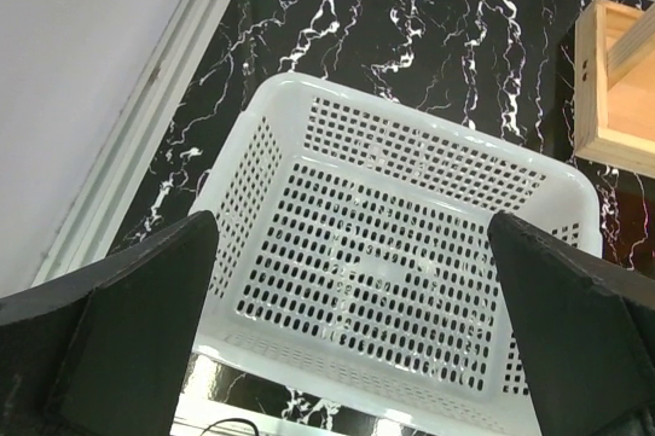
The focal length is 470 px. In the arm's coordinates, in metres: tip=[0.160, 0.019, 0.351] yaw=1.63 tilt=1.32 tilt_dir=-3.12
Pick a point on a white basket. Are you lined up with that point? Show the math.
White basket: pixel (354, 294)
Spot straight below the gripper: (305, 337)
Gap right in the image ≈ 0.047 m
Gap up in the image ≈ 0.044 m
Image right, in the arm's axes = (cos(yaw), sin(yaw)) = (cos(1.63), sin(1.63)) = (-0.059, 0.998)
Image up, in the arm's axes = (-sin(yaw), cos(yaw)) = (-0.998, -0.059)
Move = gap right × image right + gap up × image up = 0.047 × (-0.059, 0.998) + 0.044 × (-0.998, -0.059) = (-0.047, 0.044) m
Goal = tip + move = (0.160, 0.019) + (-0.047, 0.044) = (0.113, 0.063) m
Distance to move = √((-0.047)² + 0.044²) = 0.064 m
Lined up (within 0.02 m)? 0.064 ≥ 0.02, so no
